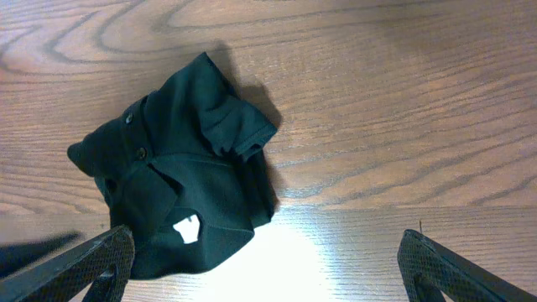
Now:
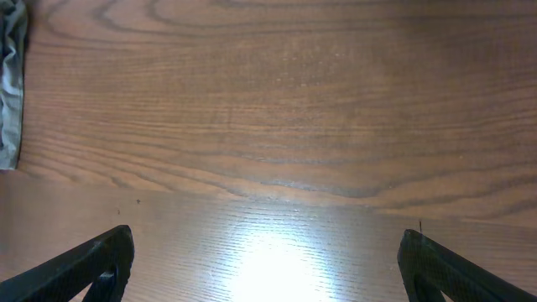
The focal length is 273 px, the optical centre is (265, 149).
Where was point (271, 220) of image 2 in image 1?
hidden
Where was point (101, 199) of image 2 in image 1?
[66, 228]
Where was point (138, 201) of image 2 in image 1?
[102, 226]
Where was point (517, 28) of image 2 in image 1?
[420, 28]
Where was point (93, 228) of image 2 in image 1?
hidden
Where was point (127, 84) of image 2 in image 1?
[83, 113]
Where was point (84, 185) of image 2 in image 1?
[48, 216]
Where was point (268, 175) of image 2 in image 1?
hidden
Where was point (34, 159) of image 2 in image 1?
out of view
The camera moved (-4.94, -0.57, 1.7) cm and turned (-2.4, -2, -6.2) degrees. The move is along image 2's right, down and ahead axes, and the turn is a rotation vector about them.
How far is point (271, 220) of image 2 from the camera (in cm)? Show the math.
In image 1: hidden, so can't triangulate
Estimated depth ~ 31.5 cm
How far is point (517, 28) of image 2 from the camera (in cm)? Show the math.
In image 1: (420, 28)
Lens distortion: small
Without the rotation = (420, 28) rotated by (2.4, 2, 6.2) degrees = (449, 30)
Shift in x = 449 - 517 = -68 px
Pixels from centre = 449 - 265 = 184 px
Depth = (focal length * move right - pixels from centre * move ahead) / shift = (273 * (-4.94) - 184 * 1.7) / (-68) = (-1348.62 - 312.8) / (-68) = -1661.42 / (-68) = 24.4 cm
